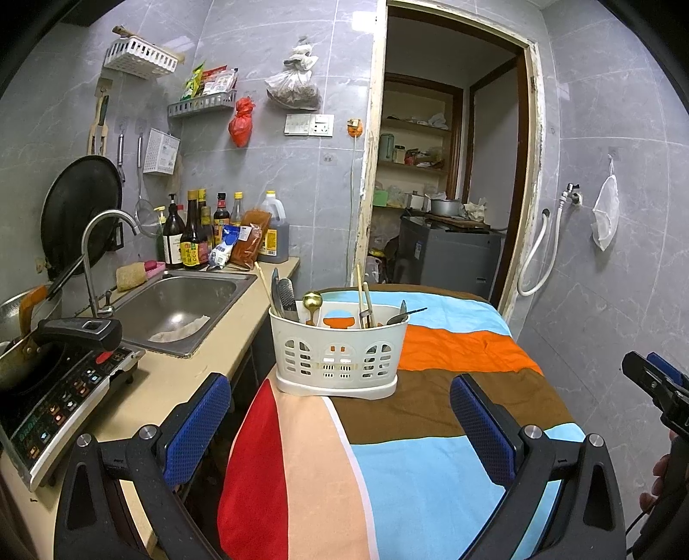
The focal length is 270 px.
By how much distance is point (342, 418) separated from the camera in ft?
1.100

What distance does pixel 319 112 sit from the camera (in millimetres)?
763

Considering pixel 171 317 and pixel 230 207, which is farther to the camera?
pixel 230 207

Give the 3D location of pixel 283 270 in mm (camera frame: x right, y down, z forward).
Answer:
(-186, -96, 846)

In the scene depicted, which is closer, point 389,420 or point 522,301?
point 389,420

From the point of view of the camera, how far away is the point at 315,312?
0.383 meters

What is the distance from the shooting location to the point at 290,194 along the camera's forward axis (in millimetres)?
894

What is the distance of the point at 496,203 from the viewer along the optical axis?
1.383 m

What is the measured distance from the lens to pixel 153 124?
0.595 meters

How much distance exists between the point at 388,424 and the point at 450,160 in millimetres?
2220

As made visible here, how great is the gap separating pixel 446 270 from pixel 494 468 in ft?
4.678

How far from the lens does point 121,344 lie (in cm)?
38.4

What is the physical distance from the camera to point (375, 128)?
2.611 ft

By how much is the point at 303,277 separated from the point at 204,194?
1.679 ft

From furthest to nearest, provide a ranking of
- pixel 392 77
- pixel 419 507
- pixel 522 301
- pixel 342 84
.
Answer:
pixel 392 77 > pixel 522 301 > pixel 342 84 > pixel 419 507

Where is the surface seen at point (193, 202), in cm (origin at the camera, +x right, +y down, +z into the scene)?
(-47.3, -31.6, 72.1)

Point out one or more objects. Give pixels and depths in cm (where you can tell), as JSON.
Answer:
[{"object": "striped cloth", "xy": [430, 465], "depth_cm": 26.1}, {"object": "caddy we see chopsticks", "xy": [360, 288]}, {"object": "dark spatula", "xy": [286, 295], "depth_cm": 36.2}, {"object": "sink", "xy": [176, 308], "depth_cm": 75.5}, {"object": "white caddy", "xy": [338, 351], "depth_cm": 33.5}, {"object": "kitchen worktop", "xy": [181, 379], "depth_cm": 35.2}]

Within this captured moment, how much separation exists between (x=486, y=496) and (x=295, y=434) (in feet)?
0.821
